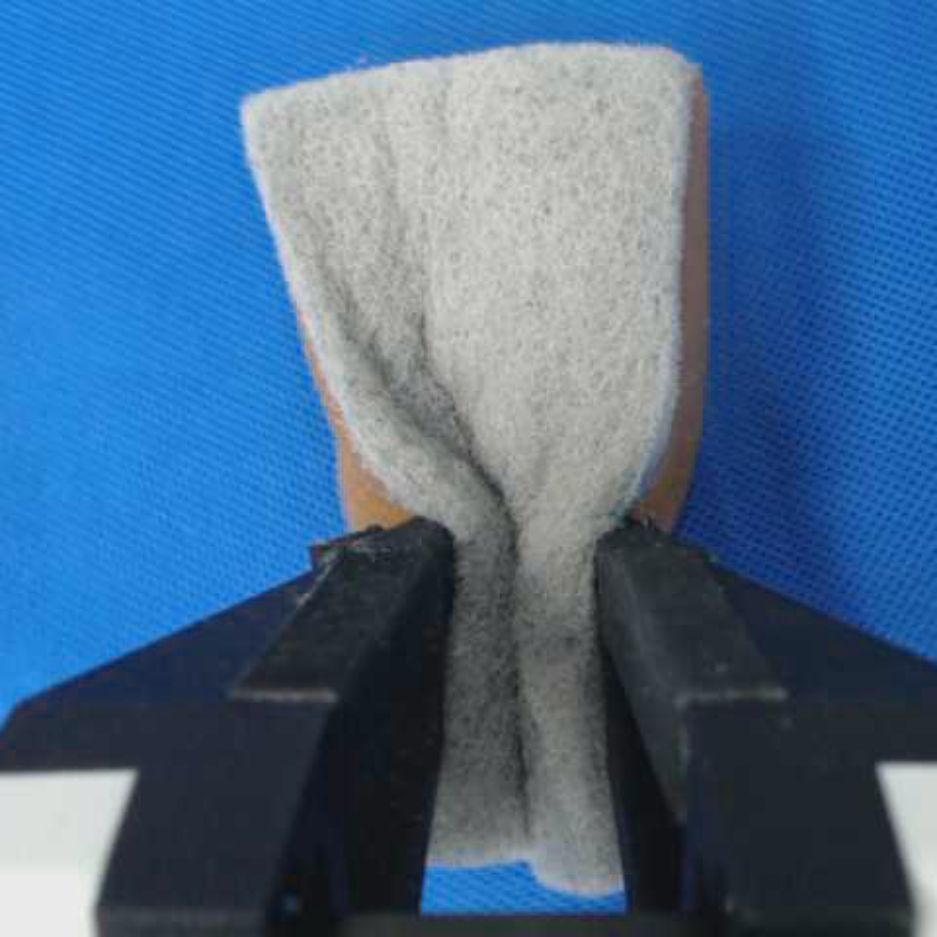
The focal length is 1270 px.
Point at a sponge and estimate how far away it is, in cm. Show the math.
Pixel: (488, 291)
Opposite edges: (466, 55), (578, 893)
Size in pixels = √((578 - 466)² + (893 - 55)²) = 845 px
Physical size ≈ 10.5 cm
Distance from the camera = focal length · physical size / size in pixels = 1270 · 10.5 / 845 = 15.8 cm
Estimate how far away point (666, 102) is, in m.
0.153
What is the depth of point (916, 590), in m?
0.176
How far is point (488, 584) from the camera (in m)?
0.155
